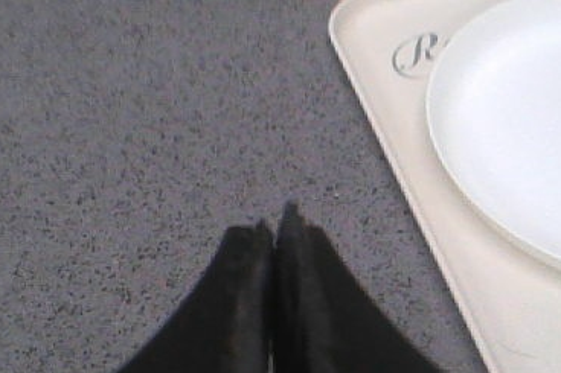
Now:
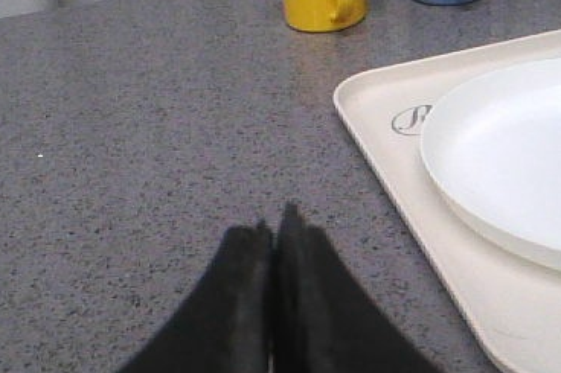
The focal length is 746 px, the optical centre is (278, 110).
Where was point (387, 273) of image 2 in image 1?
[389, 265]
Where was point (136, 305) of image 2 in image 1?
[127, 301]
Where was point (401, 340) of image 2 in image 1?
on the gripper
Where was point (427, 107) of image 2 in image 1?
[432, 37]
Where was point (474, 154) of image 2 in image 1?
[483, 106]
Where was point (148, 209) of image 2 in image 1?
[132, 172]
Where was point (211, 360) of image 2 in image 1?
on the gripper
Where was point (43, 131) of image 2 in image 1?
[8, 57]
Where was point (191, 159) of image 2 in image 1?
[174, 101]
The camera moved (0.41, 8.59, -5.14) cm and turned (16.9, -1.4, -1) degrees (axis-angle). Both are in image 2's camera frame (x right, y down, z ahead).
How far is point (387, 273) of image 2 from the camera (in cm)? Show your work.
In image 1: (389, 265)
Lens distortion: small
Corrected for the turn = (389, 265) rotated by (-16.9, 1.4, 1) degrees = (417, 521)
Disparity in y = 521 - 273 = 248 px
Pixels from centre = 521 - 110 = 411 px
Depth = (focal length * move down - pixels from centre * move ahead) / disparity = (746 * 8.59 - 411 * (-5.14)) / 248 = (6408.14 - (-2112.54)) / 248 = 8520.68 / 248 = 34.4 cm
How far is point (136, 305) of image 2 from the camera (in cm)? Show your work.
In image 1: (127, 301)
Lens distortion: small
Corrected for the turn = (127, 301) rotated by (-16.9, 1.4, 1) degrees = (122, 558)
Disparity in y = 558 - 305 = 253 px
Pixels from centre = 558 - 110 = 448 px
Depth = (focal length * move down - pixels from centre * move ahead) / disparity = (746 * 8.59 - 448 * (-5.14)) / 253 = (6408.14 - (-2302.72)) / 253 = 8710.86 / 253 = 34.4 cm
